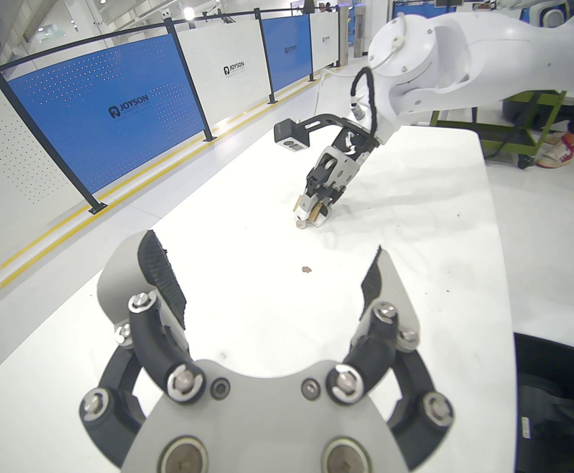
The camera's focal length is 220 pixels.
(1) Distance, pixel (241, 97) to pixel (265, 235)?
1: 304.8 centimeters 2: 152.2 centimeters
Solution: 1
(2) Checking: how far is pixel (195, 163) from my camera right now?
1: 366.8 centimeters 2: 1044.7 centimeters 3: 217.3 centimeters 4: 619.0 centimeters
Solution: 3
(3) Say the depth of pixel (452, 388).
1: 9.3 centimeters 2: 13.2 centimeters 3: 18.6 centimeters 4: 6.6 centimeters
Solution: 3
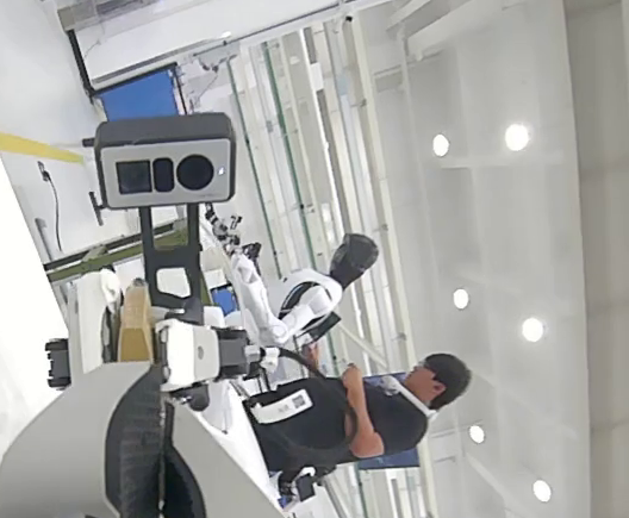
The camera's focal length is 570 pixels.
(4) Distance, pixel (1, 276) to pixel (599, 75)?
1: 323.5 centimeters 2: 915.7 centimeters 3: 457.6 centimeters 4: 647.3 centimeters
Solution: 3
(5) Checking: how far is pixel (543, 301) from my camera right now?
1: 514.9 centimeters 2: 295.2 centimeters
Solution: 1
(6) Say the depth of pixel (599, 75).
1: 928.0 centimeters 2: 442.9 centimeters 3: 1944.4 centimeters 4: 211.4 centimeters
Solution: 2
